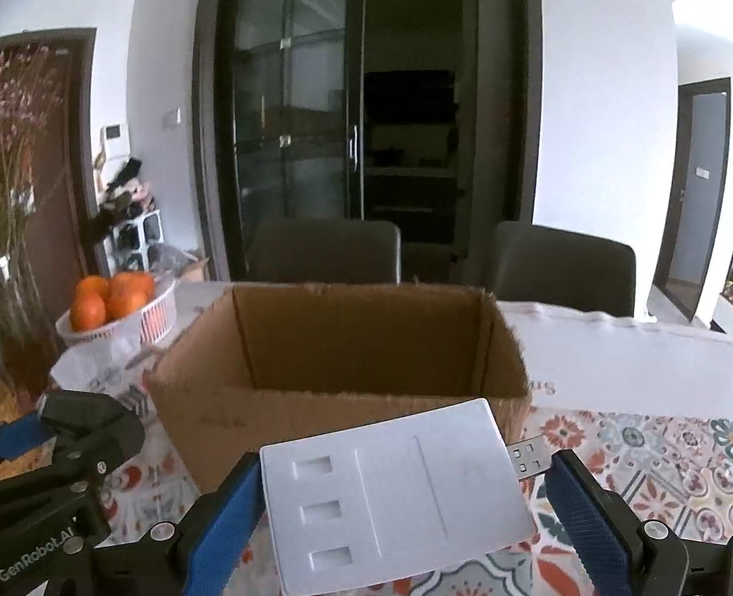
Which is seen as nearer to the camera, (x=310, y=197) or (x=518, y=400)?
(x=518, y=400)

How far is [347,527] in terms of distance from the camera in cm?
8.3

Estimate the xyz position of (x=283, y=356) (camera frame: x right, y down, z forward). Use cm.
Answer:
(-8.1, 5.5, 34.1)

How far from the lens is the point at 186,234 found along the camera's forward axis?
5.873 ft

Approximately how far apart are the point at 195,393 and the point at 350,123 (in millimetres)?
1504

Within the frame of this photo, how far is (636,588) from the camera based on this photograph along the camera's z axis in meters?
0.038

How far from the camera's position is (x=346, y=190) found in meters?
1.583

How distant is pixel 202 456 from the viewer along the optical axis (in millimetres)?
213

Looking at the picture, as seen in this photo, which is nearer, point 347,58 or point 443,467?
point 443,467

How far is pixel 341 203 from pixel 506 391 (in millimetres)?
1517

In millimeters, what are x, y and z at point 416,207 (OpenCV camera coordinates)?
(239, -454, 1750)

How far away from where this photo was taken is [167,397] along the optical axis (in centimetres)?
19.3

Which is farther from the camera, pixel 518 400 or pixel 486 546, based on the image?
pixel 518 400

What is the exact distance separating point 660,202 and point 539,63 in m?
0.739

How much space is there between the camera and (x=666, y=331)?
1.680 ft

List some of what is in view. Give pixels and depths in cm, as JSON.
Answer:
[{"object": "white card", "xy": [395, 496], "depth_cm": 8.8}, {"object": "cardboard box", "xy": [342, 361], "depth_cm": 33.4}, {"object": "bench", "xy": [666, 477], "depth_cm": 23.9}]

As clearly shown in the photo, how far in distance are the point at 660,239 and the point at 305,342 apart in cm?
155.5

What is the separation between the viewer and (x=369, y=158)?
1.685 m
